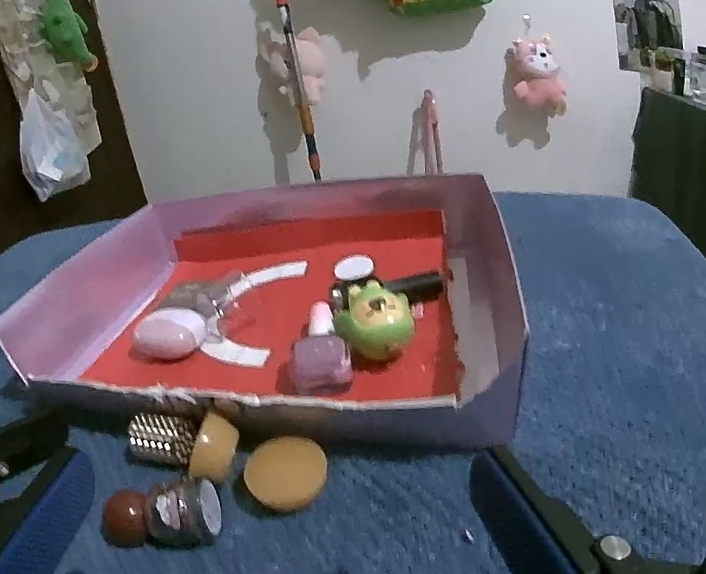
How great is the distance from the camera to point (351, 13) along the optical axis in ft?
4.145

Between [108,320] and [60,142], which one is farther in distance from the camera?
[60,142]

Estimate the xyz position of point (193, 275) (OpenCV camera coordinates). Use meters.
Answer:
(-0.148, -0.012, 0.409)

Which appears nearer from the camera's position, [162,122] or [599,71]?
[599,71]

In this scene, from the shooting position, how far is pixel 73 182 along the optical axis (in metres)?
1.067

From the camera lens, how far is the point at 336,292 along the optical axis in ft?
1.032

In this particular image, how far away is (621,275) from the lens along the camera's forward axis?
1.088 feet

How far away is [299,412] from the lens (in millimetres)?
201

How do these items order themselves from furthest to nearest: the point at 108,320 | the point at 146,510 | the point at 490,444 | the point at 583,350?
the point at 108,320 → the point at 583,350 → the point at 490,444 → the point at 146,510

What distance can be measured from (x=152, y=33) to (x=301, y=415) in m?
1.592

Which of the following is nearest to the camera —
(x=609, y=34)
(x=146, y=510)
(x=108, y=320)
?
(x=146, y=510)

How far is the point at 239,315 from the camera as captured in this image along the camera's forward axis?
33.5cm

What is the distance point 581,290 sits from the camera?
1.048ft

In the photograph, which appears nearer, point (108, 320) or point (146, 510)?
point (146, 510)

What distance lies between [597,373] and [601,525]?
0.103 meters

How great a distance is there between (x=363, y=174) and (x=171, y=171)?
0.707 m

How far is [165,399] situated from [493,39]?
4.803 feet

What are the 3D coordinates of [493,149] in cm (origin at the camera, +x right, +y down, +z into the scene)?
(48.1, -46.2, 145.0)

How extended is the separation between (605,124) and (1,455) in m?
1.718

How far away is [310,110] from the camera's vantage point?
132.1cm

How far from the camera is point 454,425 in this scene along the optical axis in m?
0.194

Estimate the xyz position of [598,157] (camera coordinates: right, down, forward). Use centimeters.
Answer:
(88.1, -46.1, 141.5)

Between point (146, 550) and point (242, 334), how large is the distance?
175 millimetres
